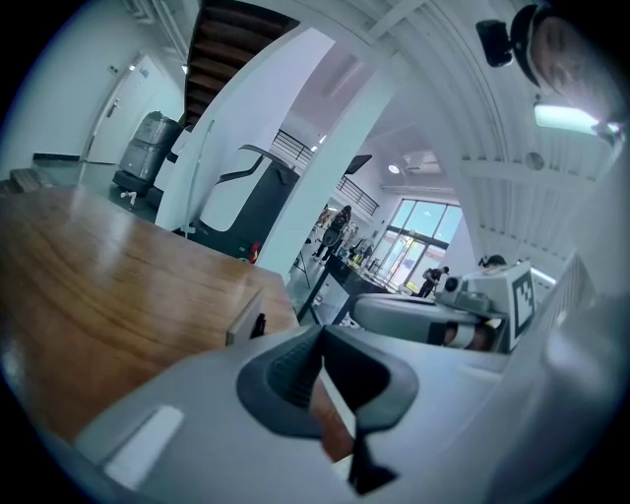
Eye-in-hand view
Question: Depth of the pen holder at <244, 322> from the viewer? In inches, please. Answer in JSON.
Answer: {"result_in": 4.4}

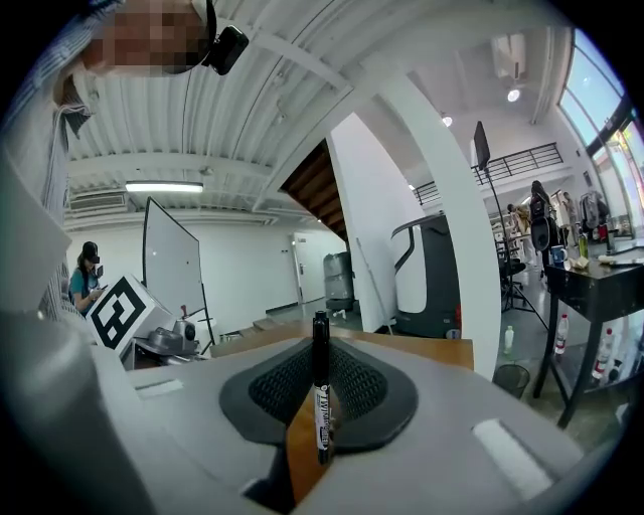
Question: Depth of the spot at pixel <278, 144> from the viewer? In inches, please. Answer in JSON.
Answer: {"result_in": 70.5}

